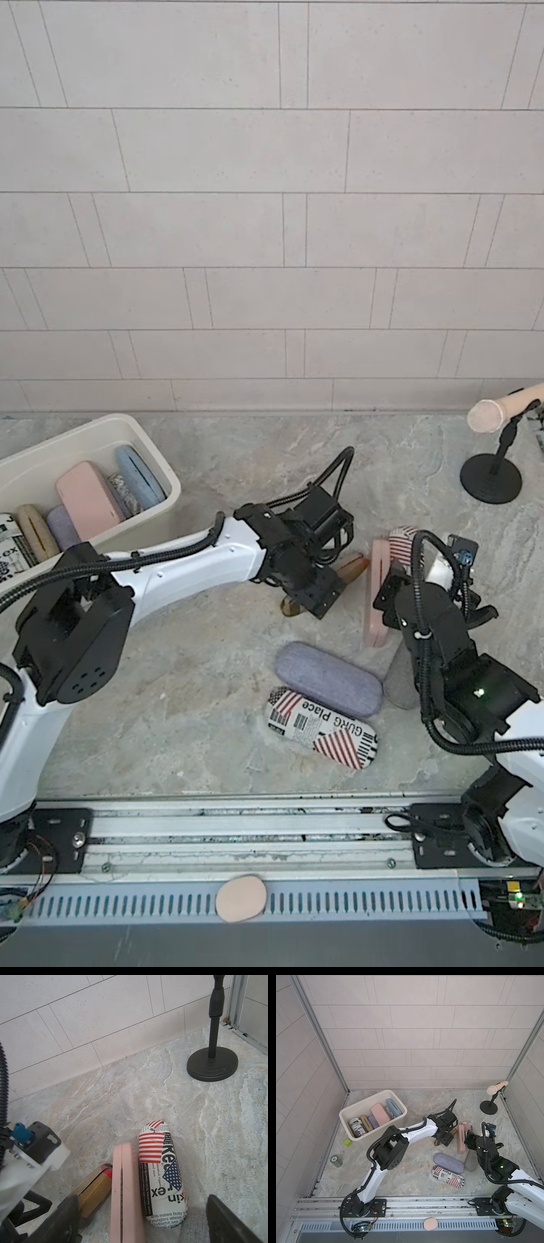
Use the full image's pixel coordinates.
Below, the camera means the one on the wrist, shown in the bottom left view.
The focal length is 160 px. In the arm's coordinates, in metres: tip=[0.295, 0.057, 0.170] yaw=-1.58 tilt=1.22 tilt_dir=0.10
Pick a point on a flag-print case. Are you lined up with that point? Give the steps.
Flag-print case: at (160, 1172)
Where the gripper would land if lowered vertically: (175, 1236)
Offset right in the picture ~ -0.008 m
Offset up in the picture ~ 0.067 m
Picture right, in the arm's axes = (cos(yaw), sin(yaw)) = (cos(-1.58), sin(-1.58)) = (-0.009, -1.000)
Picture up, in the arm's axes = (-sin(yaw), cos(yaw)) = (1.000, -0.009)
Move = offset right * picture right + offset up * picture up = -0.008 * (-0.009, -1.000) + 0.067 * (1.000, -0.009) = (0.067, 0.007) m
Goal = tip + move = (0.295, 0.057) + (0.067, 0.007) = (0.362, 0.064) m
Distance to move = sqrt(0.067**2 + 0.007**2) = 0.067 m
Lined up (within 0.02 m)? 0.067 >= 0.02, so no
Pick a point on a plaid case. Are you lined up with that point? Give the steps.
Plaid case: at (93, 1186)
Where the gripper would land if lowered vertically: (175, 1236)
Offset right in the picture ~ -0.102 m
Offset up in the picture ~ 0.051 m
Picture right, in the arm's axes = (cos(yaw), sin(yaw)) = (cos(-1.58), sin(-1.58)) = (-0.009, -1.000)
Picture up, in the arm's axes = (-sin(yaw), cos(yaw)) = (1.000, -0.009)
Move = offset right * picture right + offset up * picture up = -0.102 * (-0.009, -1.000) + 0.051 * (1.000, -0.009) = (0.052, 0.102) m
Goal = tip + move = (0.295, 0.057) + (0.052, 0.102) = (0.347, 0.159) m
Distance to move = sqrt(0.052**2 + 0.102**2) = 0.114 m
Lined up (within 0.02 m)? 0.114 >= 0.02, so no
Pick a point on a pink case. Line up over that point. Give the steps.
Pink case: at (125, 1193)
Where the gripper would land if lowered vertically: (175, 1236)
Offset right in the picture ~ -0.048 m
Offset up in the picture ~ 0.034 m
Picture right, in the arm's axes = (cos(yaw), sin(yaw)) = (cos(-1.58), sin(-1.58)) = (-0.009, -1.000)
Picture up, in the arm's axes = (-sin(yaw), cos(yaw)) = (1.000, -0.009)
Move = offset right * picture right + offset up * picture up = -0.048 * (-0.009, -1.000) + 0.034 * (1.000, -0.009) = (0.034, 0.048) m
Goal = tip + move = (0.295, 0.057) + (0.034, 0.048) = (0.329, 0.105) m
Distance to move = sqrt(0.034**2 + 0.048**2) = 0.059 m
Lined up before moving (within 0.02 m)? 0.059 >= 0.02, so no
